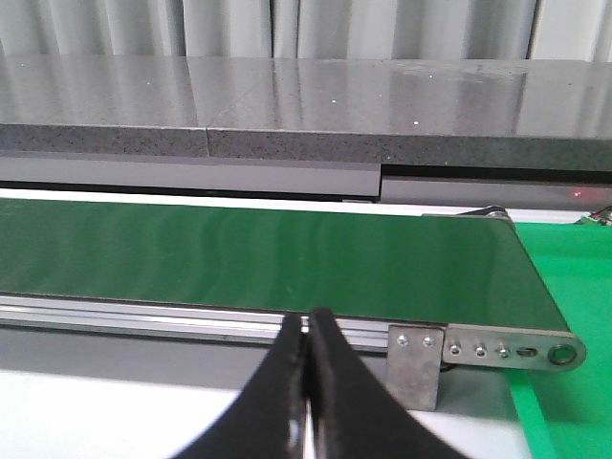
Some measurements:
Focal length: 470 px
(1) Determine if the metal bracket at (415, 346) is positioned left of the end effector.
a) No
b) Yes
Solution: a
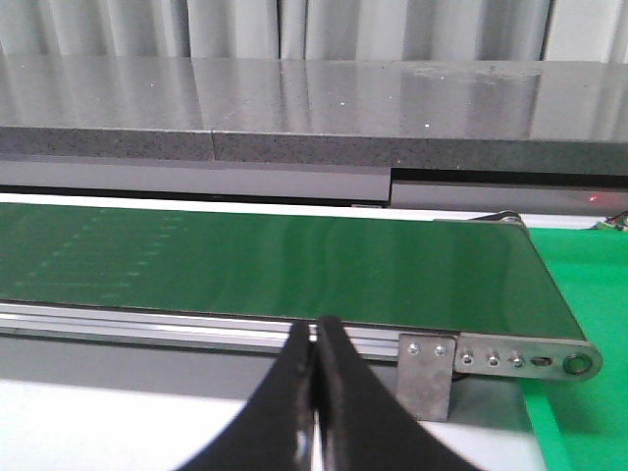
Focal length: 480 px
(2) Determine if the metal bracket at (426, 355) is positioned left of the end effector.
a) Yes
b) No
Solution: b
